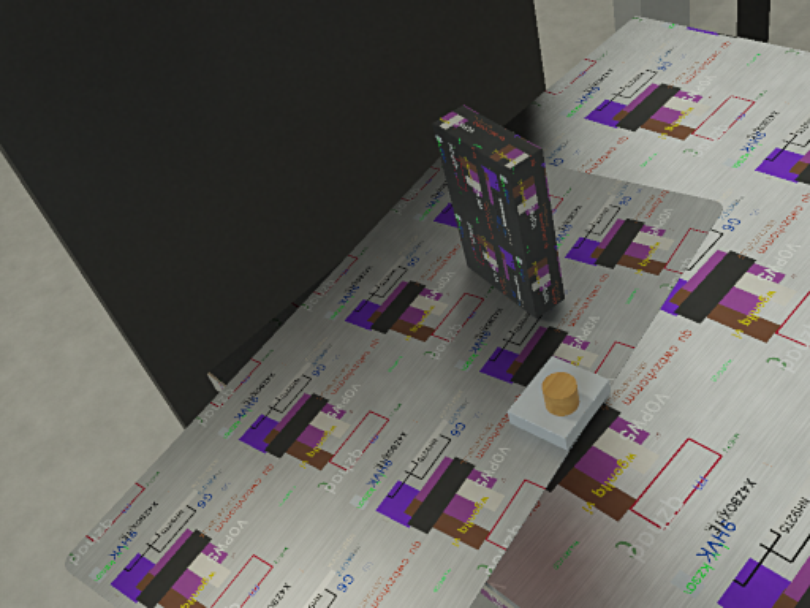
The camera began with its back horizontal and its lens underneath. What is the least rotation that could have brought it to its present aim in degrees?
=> 47 degrees
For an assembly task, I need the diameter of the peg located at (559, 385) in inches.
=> 1 inch
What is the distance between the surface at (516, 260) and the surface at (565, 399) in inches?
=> 6 inches
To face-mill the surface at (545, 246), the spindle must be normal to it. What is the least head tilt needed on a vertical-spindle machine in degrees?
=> 90 degrees
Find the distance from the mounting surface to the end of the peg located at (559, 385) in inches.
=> 1 inch
